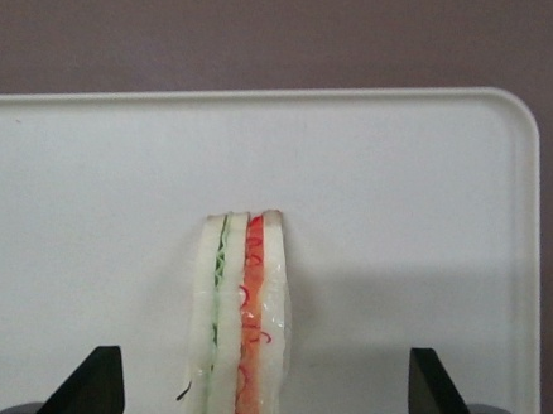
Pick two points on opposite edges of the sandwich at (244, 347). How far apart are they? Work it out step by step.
Physical size ≈ 5.0 cm
Edges: (189, 344), (288, 351)
Apparent size = √((288 - 189)² + (351 - 344)²) = 99 px
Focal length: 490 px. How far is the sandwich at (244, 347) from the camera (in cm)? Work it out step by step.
Depth = focal length · physical size / apparent size = 490 · 5.0 / 99 = 24.7 cm
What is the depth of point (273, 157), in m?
0.31
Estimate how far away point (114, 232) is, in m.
0.30
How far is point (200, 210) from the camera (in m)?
0.31
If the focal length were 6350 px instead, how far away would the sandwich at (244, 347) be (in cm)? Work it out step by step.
Depth = focal length · physical size / apparent size = 6350 · 5.0 / 99 = 320.7 cm
